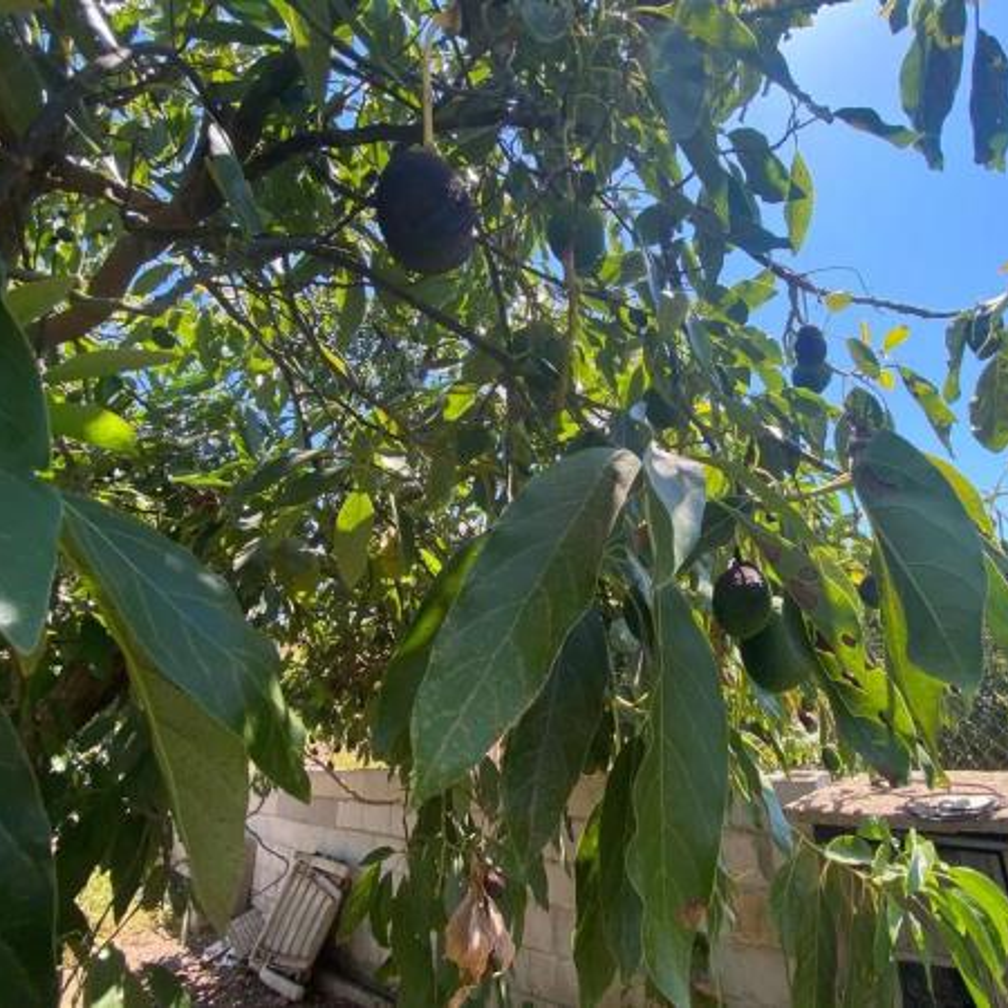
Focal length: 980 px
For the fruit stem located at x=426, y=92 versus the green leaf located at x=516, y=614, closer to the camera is the green leaf.
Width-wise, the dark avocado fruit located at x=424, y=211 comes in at 3 inches.
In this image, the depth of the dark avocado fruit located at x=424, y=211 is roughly 28 inches.
